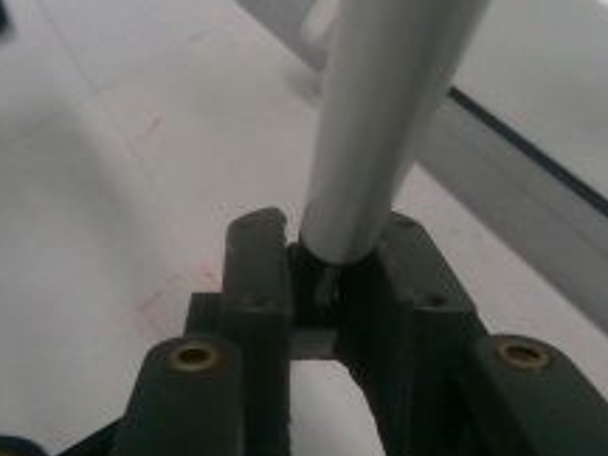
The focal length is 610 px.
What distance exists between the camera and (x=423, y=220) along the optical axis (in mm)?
190

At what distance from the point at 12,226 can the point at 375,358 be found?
0.604 ft

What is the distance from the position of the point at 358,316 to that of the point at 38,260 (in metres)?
0.157

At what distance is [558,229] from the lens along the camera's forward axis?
179mm

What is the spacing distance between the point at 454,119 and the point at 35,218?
0.156m

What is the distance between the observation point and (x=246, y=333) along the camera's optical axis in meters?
0.073

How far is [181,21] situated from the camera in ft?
0.926

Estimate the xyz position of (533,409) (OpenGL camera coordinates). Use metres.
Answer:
(0.022, -0.018, -0.061)

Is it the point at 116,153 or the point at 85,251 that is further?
the point at 116,153

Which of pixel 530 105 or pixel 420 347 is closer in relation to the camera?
pixel 420 347

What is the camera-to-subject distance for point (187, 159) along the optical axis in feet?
0.743

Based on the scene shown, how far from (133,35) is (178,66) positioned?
0.130 ft

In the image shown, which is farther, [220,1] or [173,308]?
[220,1]

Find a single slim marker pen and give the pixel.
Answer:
[409, 57]

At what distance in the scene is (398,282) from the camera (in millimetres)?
78

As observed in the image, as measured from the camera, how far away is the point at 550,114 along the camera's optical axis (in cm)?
15.6

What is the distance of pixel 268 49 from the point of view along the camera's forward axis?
0.255 metres

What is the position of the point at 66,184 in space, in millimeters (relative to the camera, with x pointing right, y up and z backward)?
(-92, 17, -231)
